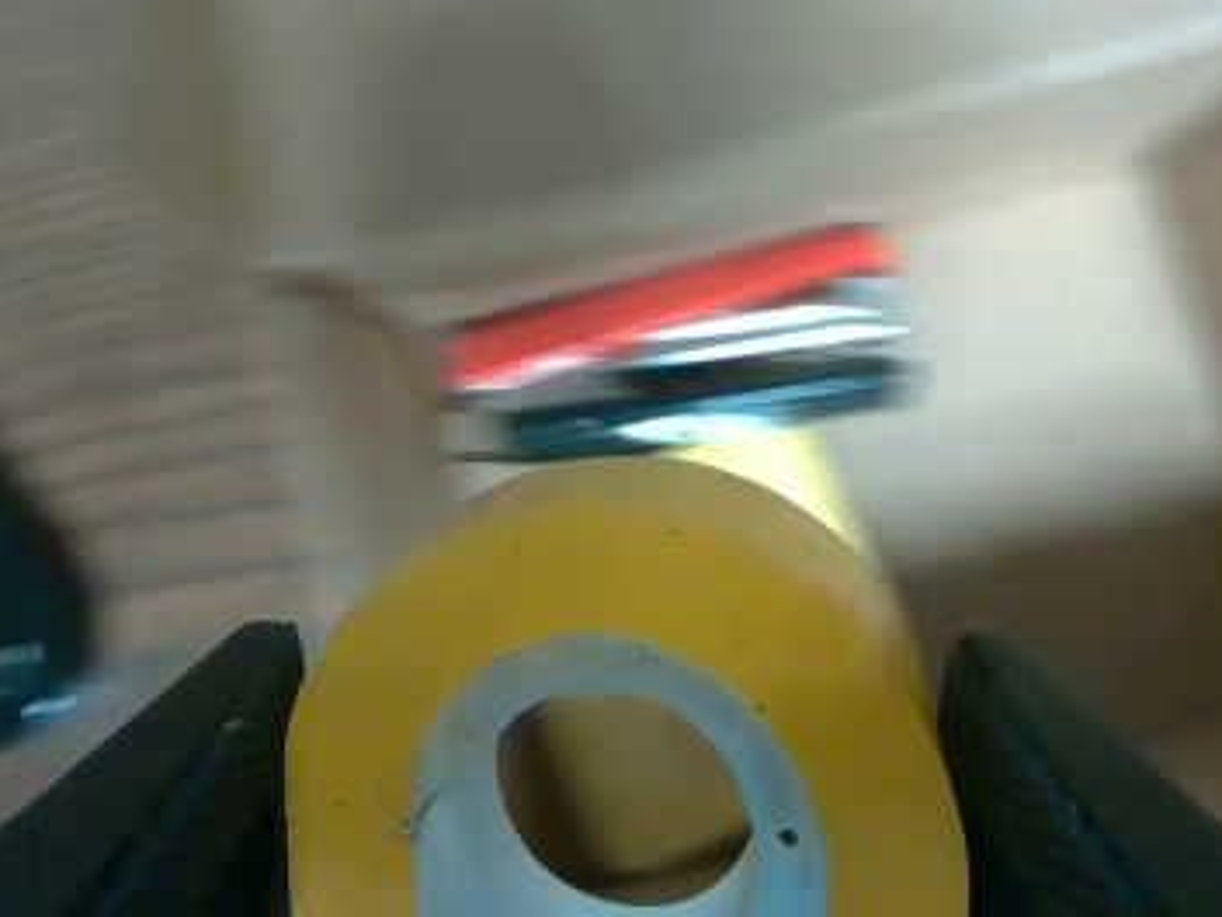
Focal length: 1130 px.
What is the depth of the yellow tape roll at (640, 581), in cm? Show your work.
True size ≈ 4.3 cm
Edges: (307, 687), (921, 687)
Size in the image = 921 - 307 = 614 px
Distance from the camera = focal length × true size / size in the image = 1130 × 4.3 / 614 = 7.9 cm
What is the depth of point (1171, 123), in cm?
23.1
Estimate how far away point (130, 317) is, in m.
0.28
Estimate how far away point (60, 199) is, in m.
0.29
